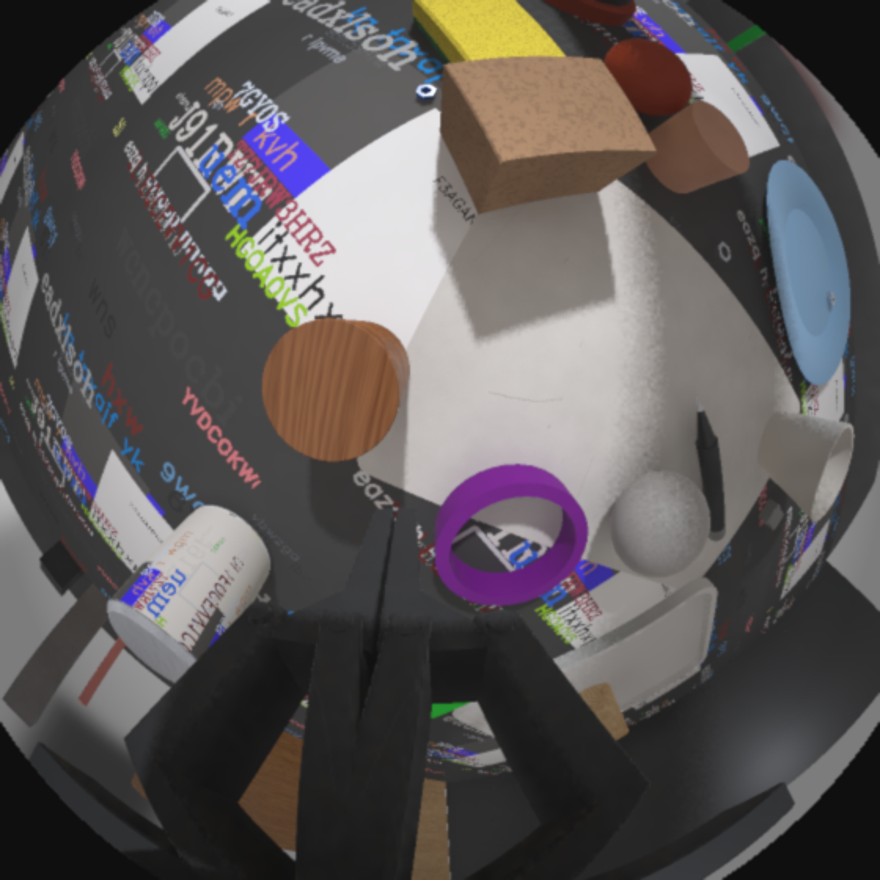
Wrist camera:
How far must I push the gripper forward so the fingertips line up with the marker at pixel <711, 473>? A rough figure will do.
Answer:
3 in
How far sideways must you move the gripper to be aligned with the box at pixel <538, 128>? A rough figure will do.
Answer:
2 in right
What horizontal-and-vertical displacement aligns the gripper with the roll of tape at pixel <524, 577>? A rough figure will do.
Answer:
3 in right, then 4 in down
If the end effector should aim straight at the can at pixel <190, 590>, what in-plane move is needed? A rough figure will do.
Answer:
5 in left, then 2 in down
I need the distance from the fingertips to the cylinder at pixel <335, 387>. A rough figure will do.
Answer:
2 in
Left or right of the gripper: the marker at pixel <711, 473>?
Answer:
Right
